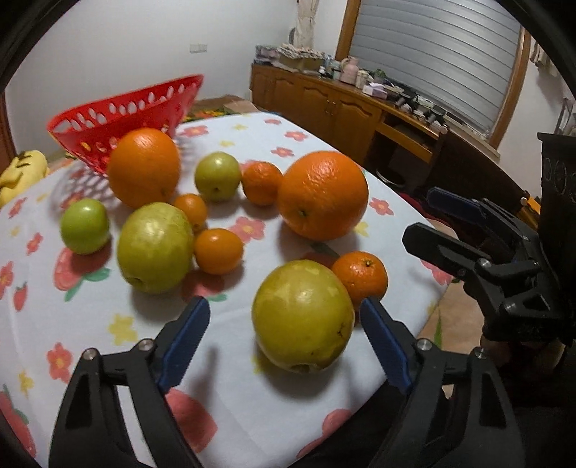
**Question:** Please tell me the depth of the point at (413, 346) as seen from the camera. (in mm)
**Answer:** 67 millimeters

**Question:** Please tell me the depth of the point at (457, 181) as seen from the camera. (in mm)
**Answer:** 647 millimeters

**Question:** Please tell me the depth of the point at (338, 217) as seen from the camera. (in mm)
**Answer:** 159 millimeters

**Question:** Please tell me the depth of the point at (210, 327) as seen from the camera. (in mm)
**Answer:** 139 millimeters

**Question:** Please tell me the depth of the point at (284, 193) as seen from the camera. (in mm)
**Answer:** 165 millimeters

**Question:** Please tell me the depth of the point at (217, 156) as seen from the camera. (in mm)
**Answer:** 200 millimeters

